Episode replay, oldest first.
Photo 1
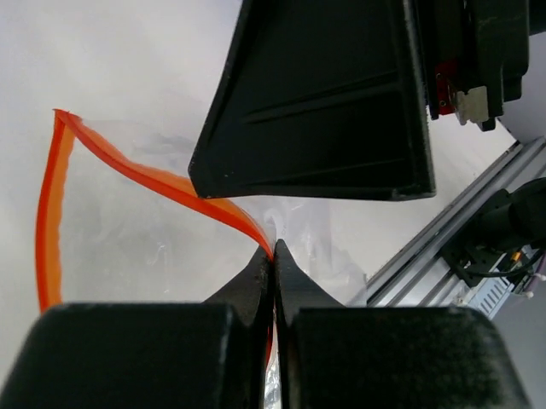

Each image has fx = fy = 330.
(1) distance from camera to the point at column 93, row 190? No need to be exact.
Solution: 37 cm
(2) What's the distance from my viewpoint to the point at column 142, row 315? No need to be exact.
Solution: 3 cm
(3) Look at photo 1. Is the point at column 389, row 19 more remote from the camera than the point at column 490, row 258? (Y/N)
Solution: N
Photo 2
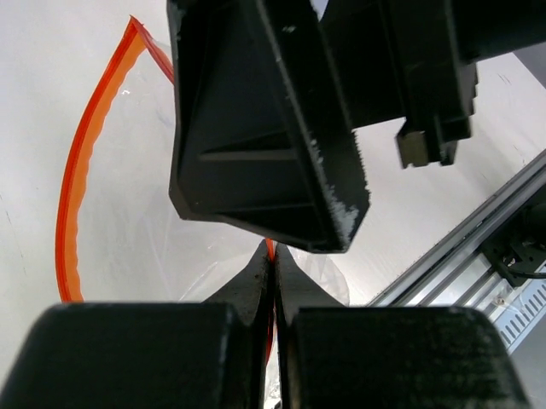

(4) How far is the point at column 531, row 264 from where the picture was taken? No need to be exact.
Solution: 44 cm
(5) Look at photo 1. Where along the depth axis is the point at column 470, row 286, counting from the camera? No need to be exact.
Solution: 47 cm
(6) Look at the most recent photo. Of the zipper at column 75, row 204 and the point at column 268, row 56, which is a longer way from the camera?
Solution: the zipper at column 75, row 204
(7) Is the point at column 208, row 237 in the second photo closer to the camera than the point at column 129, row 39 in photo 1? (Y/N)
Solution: Y
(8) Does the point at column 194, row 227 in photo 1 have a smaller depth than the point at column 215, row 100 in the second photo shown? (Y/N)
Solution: N
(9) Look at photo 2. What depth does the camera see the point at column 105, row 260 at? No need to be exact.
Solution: 34 cm
